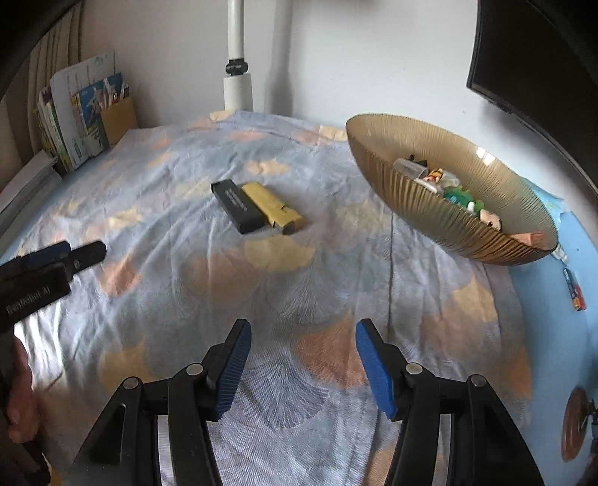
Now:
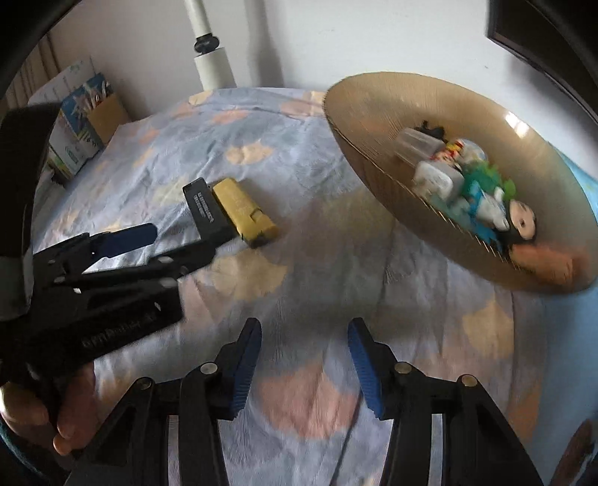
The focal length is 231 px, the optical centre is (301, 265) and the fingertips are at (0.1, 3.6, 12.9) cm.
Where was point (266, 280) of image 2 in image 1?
[297, 257]
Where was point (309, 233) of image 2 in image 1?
[329, 227]
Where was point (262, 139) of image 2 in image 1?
[278, 158]
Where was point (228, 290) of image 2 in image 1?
[262, 264]
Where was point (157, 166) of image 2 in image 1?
[178, 167]
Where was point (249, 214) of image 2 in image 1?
[280, 207]
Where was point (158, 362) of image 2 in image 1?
[181, 331]
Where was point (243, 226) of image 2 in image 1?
[275, 216]
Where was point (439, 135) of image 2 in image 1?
[424, 165]
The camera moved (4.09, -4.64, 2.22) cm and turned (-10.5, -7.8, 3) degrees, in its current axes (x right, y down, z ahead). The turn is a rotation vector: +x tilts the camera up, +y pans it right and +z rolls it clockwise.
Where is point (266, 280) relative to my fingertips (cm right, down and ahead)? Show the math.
Same point in image 1: (297, 257)
Lens distortion: small
Corrected for the turn = (297, 257) rotated by (10.5, 7.8, -3) degrees = (327, 213)
Disparity in y = 213 − 280 = -67 px
Pixels from centre = 213 − 265 = -52 px
Depth = (focal length × move down − pixels from centre × move ahead) / disparity = (231 × (-4.64) − (-52) × 2.22) / (-67) = (-1071.84 − (-115.44)) / (-67) = -956.4 / (-67) = 14.3 cm
Right of the camera = (x − centre x) × depth / focal length = (266 − 301) × 14.3 / 231 = -2.2 cm
Down from the camera = (y − centre y) × depth / focal length = (280 − 265) × 14.3 / 231 = 0.9 cm
From the fingertips = (right, down, depth) − fingertips = (-2.2, 0.9, 14.3) − (0.1, 3.6, 12.9) = (-2.3, -2.7, 1.4) cm
Between the fingers? no
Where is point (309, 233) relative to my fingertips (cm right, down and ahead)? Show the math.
Same point in image 1: (329, 227)
Lens distortion: small
Corrected for the turn = (329, 227) rotated by (10.5, 7.8, -3) degrees = (361, 178)
Disparity in y = 178 − 233 = -55 px
Pixels from centre = 178 − 265 = -87 px
Depth = (focal length × move down − pixels from centre × move ahead) / disparity = (231 × (-4.64) − (-87) × 2.22) / (-55) = (-1071.84 − (-193.14)) / (-55) = -878.7 / (-55) = 16.0 cm
Right of the camera = (x − centre x) × depth / focal length = (309 − 301) × 16.0 / 231 = 0.6 cm
Down from the camera = (y − centre y) × depth / focal length = (233 − 265) × 16.0 / 231 = -2.2 cm
From the fingertips = (right, down, depth) − fingertips = (0.6, -2.2, 16.0) − (0.1, 3.6, 12.9) = (0.5, -5.8, 3.1) cm
Between the fingers? no
